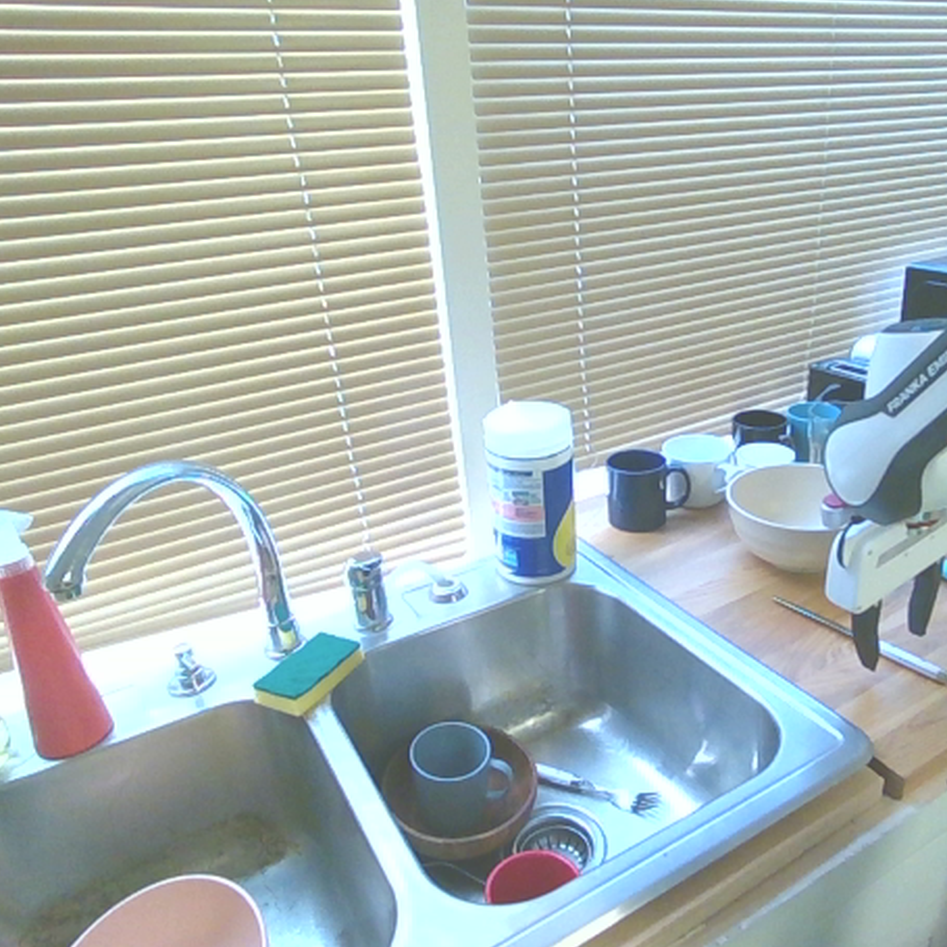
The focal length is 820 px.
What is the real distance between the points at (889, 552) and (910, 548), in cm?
3.1
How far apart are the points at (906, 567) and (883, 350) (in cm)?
21.9
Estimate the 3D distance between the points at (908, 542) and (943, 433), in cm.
26.0
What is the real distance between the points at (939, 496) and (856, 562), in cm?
13.3
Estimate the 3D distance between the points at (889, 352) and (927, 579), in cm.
27.3
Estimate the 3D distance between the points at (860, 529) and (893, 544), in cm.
4.6
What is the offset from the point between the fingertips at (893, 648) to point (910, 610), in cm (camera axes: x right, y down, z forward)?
2.5, -3.6, 1.7
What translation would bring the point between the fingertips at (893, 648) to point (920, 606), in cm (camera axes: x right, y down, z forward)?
3.0, -4.3, 0.4
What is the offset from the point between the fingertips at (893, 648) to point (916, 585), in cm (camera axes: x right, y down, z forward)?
2.4, -6.5, 0.0
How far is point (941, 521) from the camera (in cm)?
81.1
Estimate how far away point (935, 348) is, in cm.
54.9
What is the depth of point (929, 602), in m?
0.852
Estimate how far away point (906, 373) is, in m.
0.577
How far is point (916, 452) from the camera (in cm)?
57.7
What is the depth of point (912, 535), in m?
0.785
